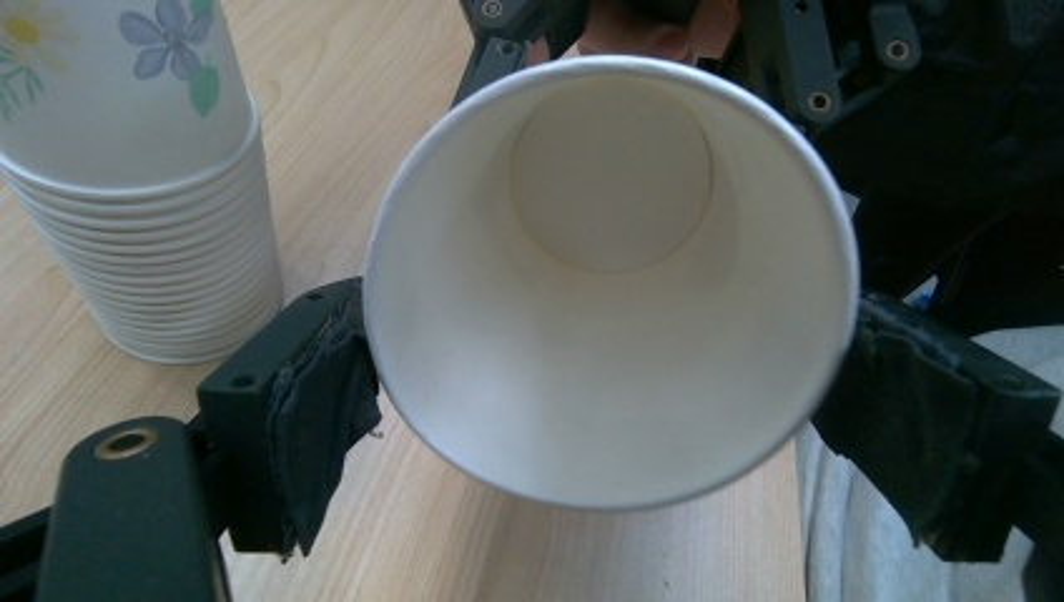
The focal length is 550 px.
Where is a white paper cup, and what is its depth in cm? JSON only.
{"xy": [611, 289], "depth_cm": 14.1}
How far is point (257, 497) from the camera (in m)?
0.07
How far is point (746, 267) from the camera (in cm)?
9.9
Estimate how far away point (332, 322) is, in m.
0.08
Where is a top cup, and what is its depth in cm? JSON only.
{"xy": [124, 94], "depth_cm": 13.6}
